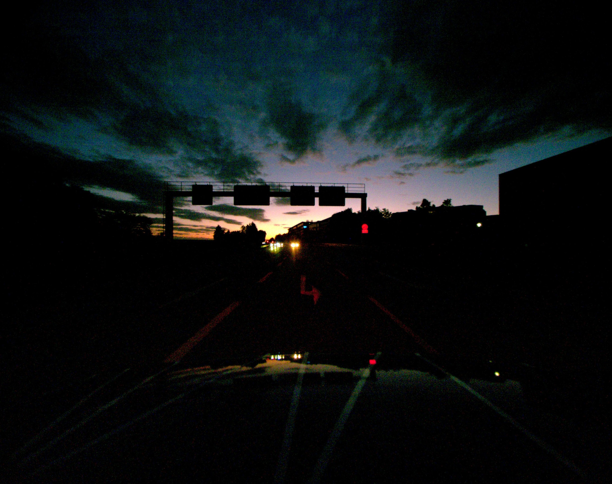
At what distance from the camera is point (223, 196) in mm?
23598

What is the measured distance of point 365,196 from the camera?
23.8 metres

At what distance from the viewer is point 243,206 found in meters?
24.1

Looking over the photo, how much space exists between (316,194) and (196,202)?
13.4 m

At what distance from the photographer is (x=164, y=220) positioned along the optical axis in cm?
2286

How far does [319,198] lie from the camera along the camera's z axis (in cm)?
2443

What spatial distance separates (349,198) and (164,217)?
20.1m

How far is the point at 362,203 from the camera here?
78.3 feet

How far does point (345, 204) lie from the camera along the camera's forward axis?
24.8m

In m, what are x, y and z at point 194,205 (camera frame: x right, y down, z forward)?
(-12.53, -4.39, 23.96)

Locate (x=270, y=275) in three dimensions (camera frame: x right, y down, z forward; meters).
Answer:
(-1.94, 1.62, 11.33)

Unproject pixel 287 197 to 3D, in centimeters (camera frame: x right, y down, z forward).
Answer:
(-215, -519, 2388)

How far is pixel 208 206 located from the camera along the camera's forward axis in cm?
2390

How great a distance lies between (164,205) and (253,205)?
30.6ft

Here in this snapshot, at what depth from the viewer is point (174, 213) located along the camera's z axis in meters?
24.0

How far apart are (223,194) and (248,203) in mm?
2687
